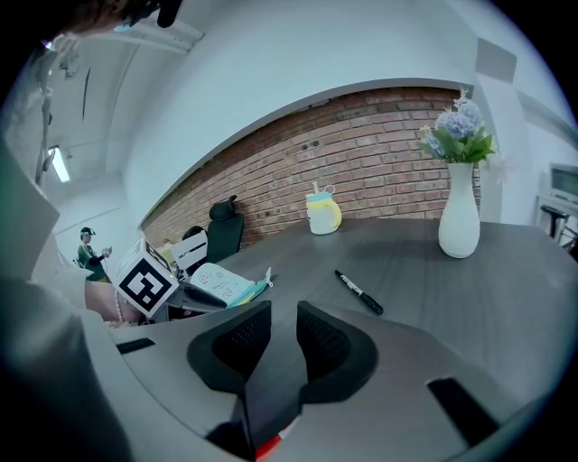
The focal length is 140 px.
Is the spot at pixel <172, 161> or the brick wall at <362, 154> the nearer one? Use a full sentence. Looking at the spot at pixel <172, 161> and the brick wall at <362, 154>, the camera sits closer to the brick wall at <362, 154>.
